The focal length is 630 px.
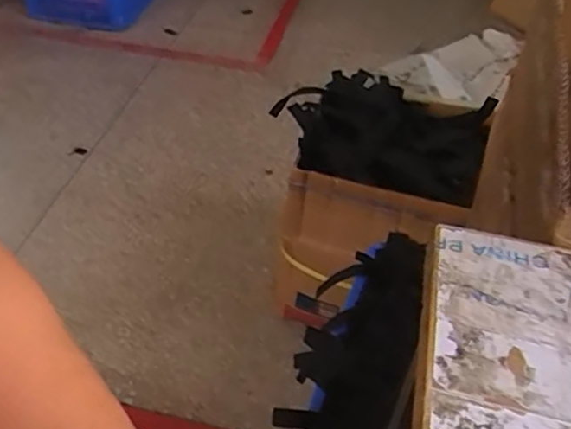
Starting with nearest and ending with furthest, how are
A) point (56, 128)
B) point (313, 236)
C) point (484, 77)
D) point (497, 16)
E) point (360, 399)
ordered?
point (360, 399) → point (313, 236) → point (56, 128) → point (484, 77) → point (497, 16)

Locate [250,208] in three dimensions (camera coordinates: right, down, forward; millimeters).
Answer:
(-92, -14, 1621)

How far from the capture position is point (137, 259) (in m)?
1.459

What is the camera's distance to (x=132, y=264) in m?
1.454

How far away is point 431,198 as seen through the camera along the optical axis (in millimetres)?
1055

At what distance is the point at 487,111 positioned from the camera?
1.301 metres

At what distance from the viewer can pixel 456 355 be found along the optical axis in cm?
40.3

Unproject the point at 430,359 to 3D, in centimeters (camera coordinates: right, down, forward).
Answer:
(9.2, 9.2, 40.1)

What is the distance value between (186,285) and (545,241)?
1.011 metres

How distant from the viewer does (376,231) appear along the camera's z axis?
1105 mm

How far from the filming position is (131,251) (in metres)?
1.465

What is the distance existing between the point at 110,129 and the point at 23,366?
1.656 meters

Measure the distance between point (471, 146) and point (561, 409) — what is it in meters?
0.865

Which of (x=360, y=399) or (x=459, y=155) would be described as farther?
(x=459, y=155)

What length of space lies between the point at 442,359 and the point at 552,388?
0.067m

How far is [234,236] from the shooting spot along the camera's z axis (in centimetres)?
154.4

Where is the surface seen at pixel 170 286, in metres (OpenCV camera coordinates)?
(-0.260, 0.164, 1.398)

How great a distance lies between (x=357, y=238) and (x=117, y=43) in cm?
148.5

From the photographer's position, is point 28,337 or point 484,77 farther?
point 484,77

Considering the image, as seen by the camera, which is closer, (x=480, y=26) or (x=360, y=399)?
(x=360, y=399)

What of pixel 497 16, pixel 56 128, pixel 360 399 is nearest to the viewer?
pixel 360 399

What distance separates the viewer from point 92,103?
191.2 centimetres

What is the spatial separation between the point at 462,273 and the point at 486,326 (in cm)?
4.7
